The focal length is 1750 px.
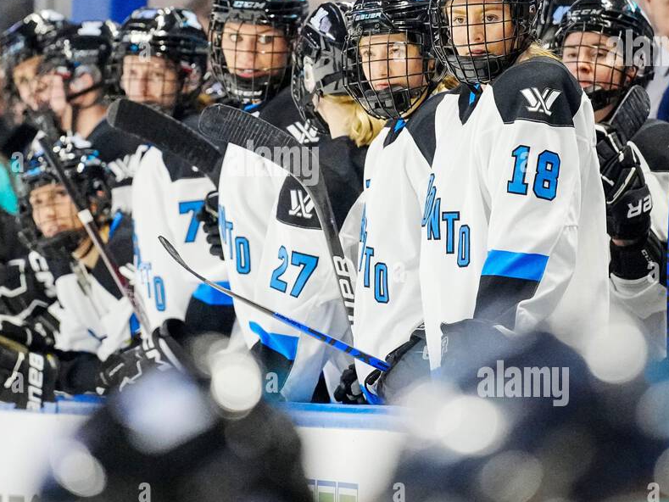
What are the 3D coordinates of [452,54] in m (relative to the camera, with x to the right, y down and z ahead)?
(0.22, -0.37, 3.34)

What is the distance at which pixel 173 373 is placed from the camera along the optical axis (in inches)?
131

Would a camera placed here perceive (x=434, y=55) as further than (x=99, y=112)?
No

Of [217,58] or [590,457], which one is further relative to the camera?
[217,58]

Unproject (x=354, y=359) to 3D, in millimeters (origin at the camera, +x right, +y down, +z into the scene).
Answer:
(42, 234, 3809)

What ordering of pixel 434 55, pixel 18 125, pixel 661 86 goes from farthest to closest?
pixel 18 125
pixel 661 86
pixel 434 55

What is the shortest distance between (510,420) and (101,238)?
71.1 inches

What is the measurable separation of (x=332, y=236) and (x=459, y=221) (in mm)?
553

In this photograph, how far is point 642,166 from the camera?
376 cm

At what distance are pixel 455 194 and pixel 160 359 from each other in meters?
1.03

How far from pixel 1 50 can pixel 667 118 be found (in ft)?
6.66

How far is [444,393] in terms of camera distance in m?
2.95

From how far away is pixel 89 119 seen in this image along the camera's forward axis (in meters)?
5.04

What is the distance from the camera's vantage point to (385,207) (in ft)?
11.6

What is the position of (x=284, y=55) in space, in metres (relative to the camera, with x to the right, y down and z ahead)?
(-0.12, -0.46, 4.13)

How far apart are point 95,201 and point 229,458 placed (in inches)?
59.5

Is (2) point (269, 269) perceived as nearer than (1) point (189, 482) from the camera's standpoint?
No

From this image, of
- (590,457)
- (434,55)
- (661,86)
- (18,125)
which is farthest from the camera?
(18,125)

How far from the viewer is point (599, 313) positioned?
319cm

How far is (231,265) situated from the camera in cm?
401

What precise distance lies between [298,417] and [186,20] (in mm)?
1618

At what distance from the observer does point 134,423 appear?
3.19 meters

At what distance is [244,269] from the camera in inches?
157
